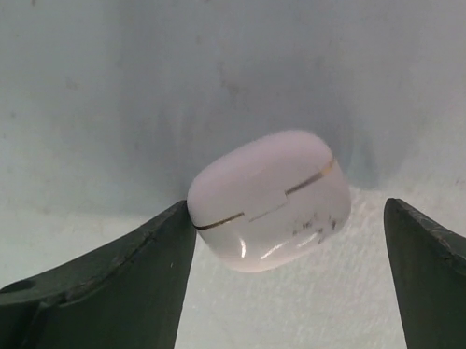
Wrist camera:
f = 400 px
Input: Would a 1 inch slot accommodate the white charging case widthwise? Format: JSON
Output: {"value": false}
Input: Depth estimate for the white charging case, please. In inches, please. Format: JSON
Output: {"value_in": 5.3}
